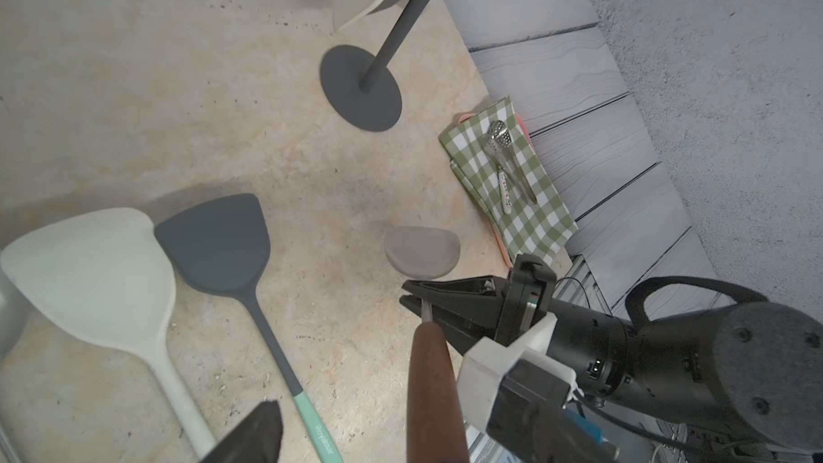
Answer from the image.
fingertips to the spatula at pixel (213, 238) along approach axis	8.0 in.
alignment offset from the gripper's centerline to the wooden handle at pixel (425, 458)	Right by 0.3 in; down by 0.6 in.
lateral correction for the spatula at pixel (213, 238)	Left.
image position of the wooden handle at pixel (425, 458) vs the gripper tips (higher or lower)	Lower.
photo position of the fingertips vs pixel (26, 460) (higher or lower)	Higher.
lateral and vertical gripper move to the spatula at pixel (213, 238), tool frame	Left by 7.1 in; down by 1.9 in.
